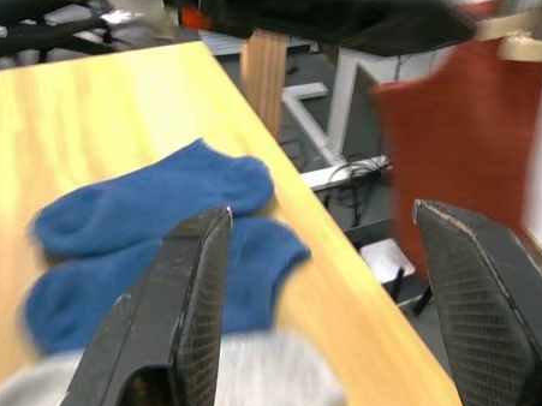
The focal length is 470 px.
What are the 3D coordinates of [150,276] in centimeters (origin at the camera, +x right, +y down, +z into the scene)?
(-1.8, 1.1, 7.4)

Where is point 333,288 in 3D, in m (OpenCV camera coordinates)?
(0.045, 0.062, 0.348)

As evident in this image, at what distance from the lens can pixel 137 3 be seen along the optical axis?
0.16m

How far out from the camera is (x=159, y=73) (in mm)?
544

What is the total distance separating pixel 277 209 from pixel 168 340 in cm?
33.3

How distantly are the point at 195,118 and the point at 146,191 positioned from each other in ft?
0.44

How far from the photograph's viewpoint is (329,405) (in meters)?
0.28

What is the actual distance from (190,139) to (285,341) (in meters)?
0.23

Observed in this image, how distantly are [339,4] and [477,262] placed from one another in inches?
3.62

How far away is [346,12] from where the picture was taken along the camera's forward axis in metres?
0.14

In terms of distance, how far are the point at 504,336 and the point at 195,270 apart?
0.04 m

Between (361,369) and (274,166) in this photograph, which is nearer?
(361,369)

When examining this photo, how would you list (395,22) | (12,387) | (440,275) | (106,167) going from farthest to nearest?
(106,167)
(12,387)
(395,22)
(440,275)

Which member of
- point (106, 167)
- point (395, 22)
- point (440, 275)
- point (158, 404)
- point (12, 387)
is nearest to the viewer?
point (158, 404)

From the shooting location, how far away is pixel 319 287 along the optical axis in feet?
1.14

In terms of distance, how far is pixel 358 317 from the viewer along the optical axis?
332mm

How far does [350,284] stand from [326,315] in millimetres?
34

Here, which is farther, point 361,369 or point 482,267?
point 361,369

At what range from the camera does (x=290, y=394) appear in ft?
0.93

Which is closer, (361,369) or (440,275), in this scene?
(440,275)

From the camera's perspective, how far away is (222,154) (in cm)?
42.0

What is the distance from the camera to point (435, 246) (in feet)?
0.31

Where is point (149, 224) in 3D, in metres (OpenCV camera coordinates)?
(-0.091, 0.015, 0.356)
